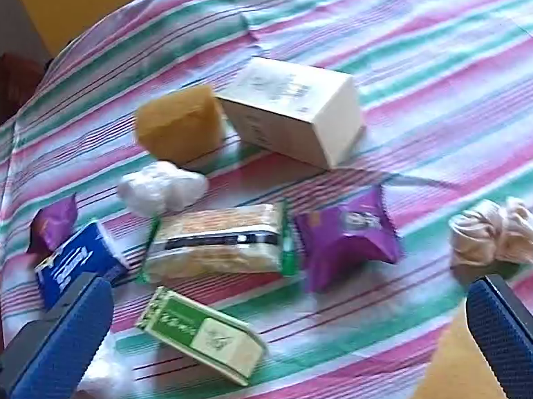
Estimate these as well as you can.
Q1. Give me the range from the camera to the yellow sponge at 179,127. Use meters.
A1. 0.328

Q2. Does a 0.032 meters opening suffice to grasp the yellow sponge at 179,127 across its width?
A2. no

